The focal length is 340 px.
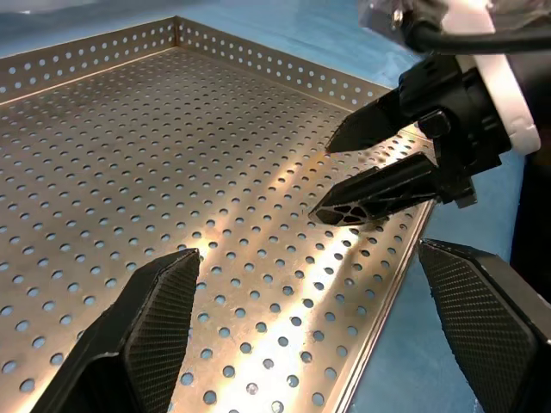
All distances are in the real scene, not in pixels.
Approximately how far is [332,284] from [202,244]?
88mm

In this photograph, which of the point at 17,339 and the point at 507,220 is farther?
the point at 507,220

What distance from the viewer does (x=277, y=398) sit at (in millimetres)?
163

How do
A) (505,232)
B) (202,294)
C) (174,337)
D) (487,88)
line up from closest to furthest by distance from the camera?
(174,337) < (487,88) < (202,294) < (505,232)

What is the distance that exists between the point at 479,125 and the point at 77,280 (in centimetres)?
22.7

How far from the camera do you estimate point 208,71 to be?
394mm

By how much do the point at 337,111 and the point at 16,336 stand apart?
32.4 centimetres

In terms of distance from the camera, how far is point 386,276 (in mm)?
221

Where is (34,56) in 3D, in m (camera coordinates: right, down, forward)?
(-0.222, -0.140, 0.303)

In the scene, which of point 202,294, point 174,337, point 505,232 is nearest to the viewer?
point 174,337

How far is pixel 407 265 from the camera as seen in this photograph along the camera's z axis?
0.227 meters

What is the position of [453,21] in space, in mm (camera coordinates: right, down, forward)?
(65, -70, 124)

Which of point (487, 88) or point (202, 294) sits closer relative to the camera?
point (487, 88)

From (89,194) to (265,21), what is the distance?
1.318 ft

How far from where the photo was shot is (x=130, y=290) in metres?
0.075

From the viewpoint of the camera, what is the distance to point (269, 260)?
0.220 m

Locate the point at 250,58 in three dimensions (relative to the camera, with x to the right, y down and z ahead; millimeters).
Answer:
(-32, -177, 396)

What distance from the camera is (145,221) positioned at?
23.1cm

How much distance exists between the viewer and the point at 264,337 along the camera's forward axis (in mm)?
184

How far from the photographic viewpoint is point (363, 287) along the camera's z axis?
8.37 inches

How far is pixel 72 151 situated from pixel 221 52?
0.223 metres

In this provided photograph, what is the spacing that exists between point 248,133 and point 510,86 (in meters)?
0.216
